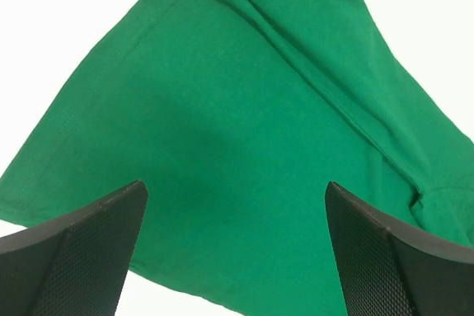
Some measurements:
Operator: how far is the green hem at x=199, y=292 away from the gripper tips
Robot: roughly 18.9 cm
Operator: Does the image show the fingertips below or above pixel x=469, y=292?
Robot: above
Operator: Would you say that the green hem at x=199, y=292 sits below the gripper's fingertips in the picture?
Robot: yes
